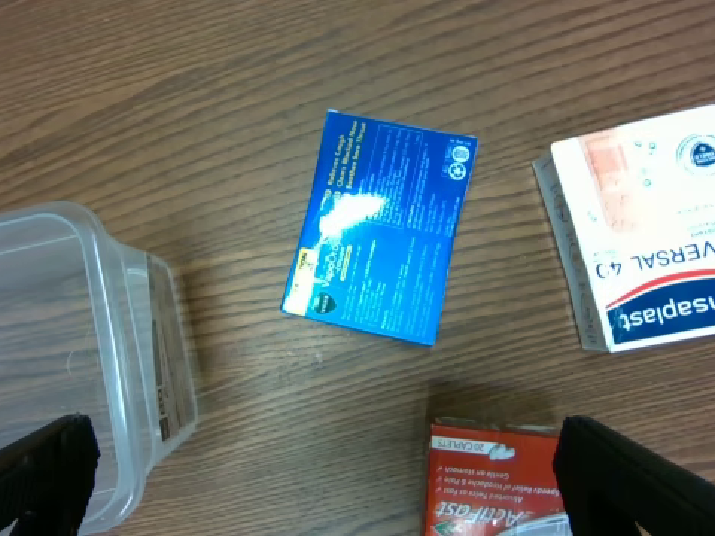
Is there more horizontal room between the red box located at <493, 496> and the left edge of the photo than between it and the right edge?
yes
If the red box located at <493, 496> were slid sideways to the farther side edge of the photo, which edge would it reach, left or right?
left
